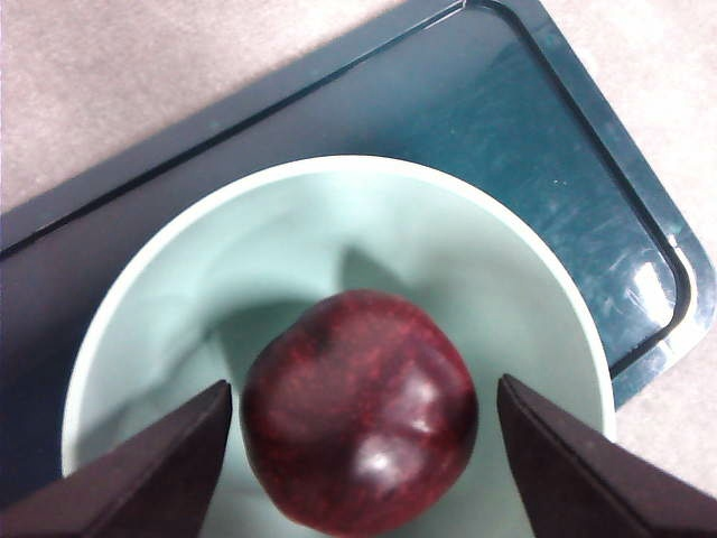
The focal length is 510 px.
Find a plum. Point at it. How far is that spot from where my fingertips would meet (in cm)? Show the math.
Where the fingertips would meet: at (371, 391), depth: about 12.3 cm
Plum: at (359, 410), depth: about 10.7 cm
Forward = object depth - fingertip depth = 10.7 - 12.3 = -1.6 cm
Right of the fingertips: about -0.3 cm
Down from the fingertips: about 0.0 cm
Distance = sqrt(forward^2 + right^2 + down^2) = sqrt((-1.6)^2 + (-0.3)^2 + 0.0^2) = 1.6 cm
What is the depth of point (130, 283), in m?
0.109
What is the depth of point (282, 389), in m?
0.113
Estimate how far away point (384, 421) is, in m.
0.107
